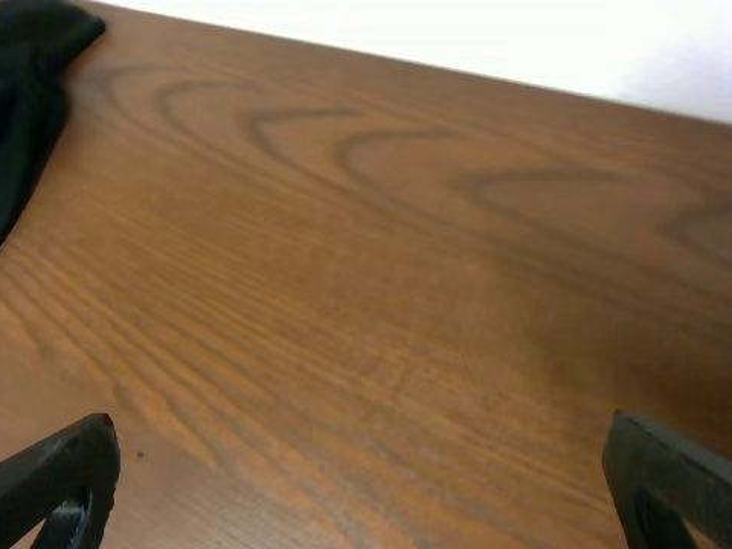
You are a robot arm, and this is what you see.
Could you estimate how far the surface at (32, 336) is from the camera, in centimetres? 37.2 centimetres
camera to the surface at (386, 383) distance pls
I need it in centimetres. 30.6 centimetres
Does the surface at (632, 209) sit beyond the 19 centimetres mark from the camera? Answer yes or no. Yes
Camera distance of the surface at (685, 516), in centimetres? 7.1 centimetres
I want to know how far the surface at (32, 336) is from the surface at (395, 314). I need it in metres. 0.280 metres
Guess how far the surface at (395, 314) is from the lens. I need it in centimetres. 32.5 centimetres
